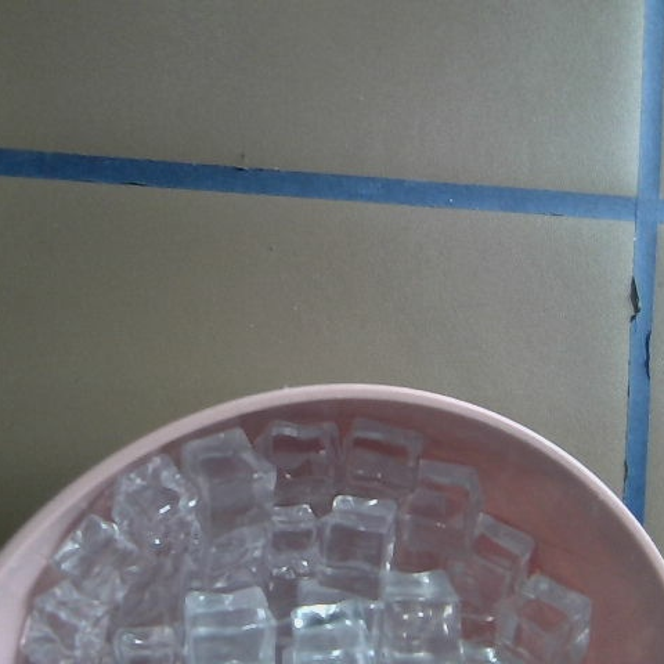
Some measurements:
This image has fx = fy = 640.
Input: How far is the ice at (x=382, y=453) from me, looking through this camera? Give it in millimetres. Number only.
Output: 204
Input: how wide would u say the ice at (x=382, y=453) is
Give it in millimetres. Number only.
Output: 23
